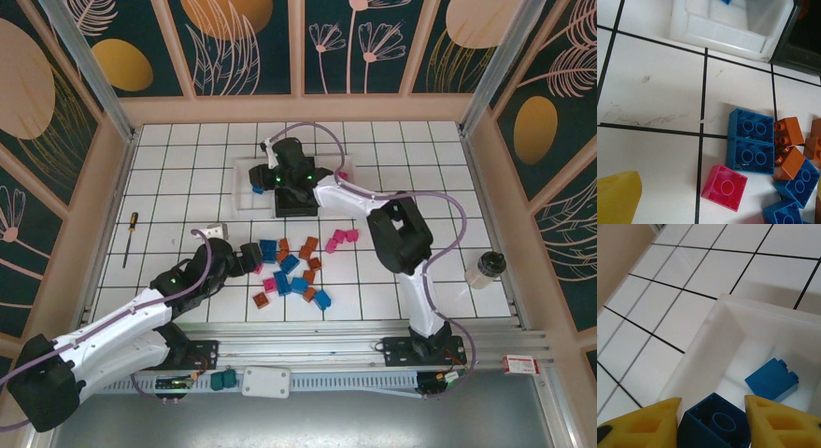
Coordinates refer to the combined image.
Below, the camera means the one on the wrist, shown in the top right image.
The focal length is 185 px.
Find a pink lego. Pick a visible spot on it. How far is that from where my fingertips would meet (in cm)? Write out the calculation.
Where the fingertips would meet: at (729, 180), depth ≈ 9.4 cm
Pink lego: at (725, 186), depth ≈ 17.0 cm
Forward = object depth - fingertip depth = 17.0 - 9.4 = 7.6 cm
Right of the fingertips ≈ -0.3 cm
Down from the fingertips ≈ 3.4 cm
Distance = √(forward² + right² + down²) = √(7.6² + (-0.3)² + 3.4²) = 8.3 cm
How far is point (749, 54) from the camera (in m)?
0.218
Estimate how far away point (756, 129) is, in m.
0.199
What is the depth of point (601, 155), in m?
0.155
